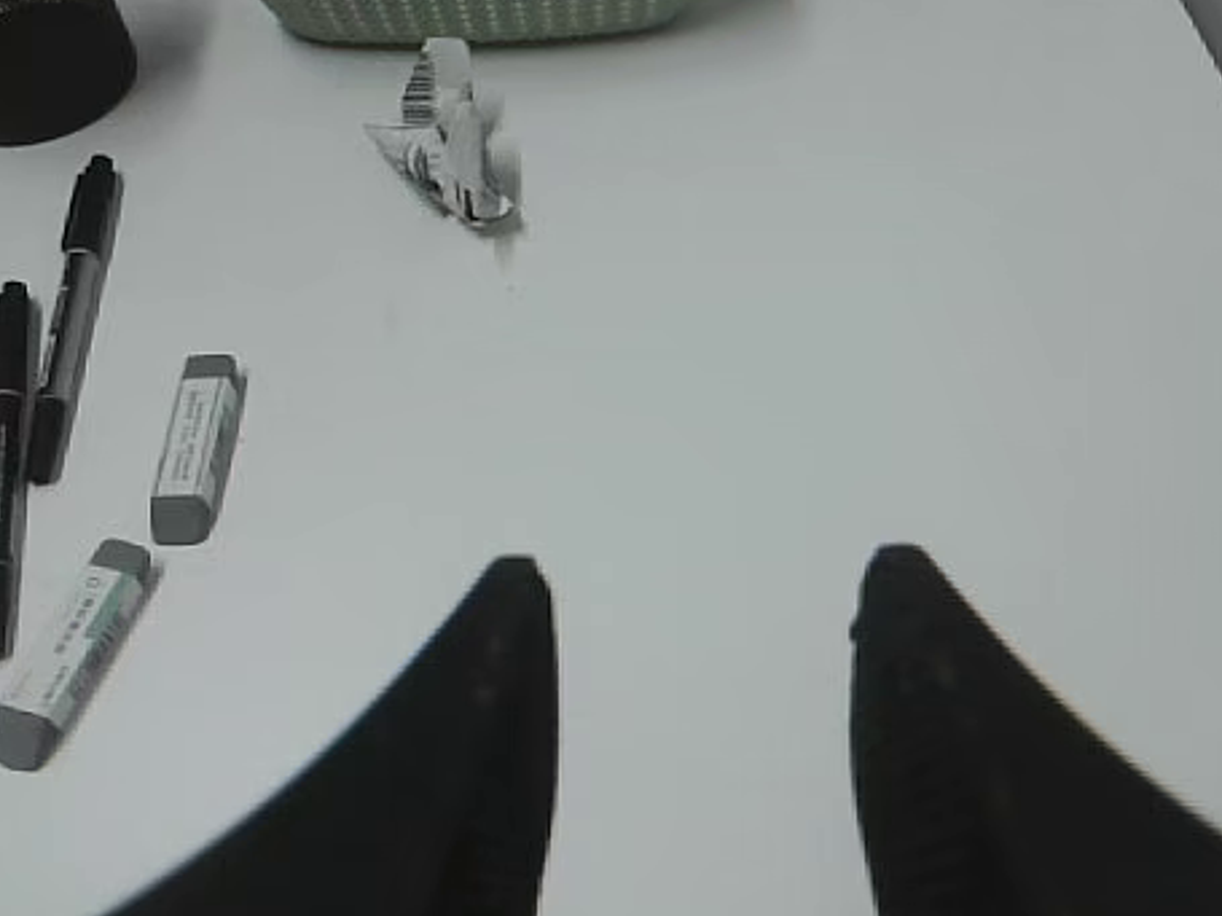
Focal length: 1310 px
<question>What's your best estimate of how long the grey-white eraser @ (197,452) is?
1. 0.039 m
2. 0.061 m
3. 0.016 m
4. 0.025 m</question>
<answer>2</answer>
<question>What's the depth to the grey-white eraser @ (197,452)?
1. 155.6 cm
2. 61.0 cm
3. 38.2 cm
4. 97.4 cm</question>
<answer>3</answer>
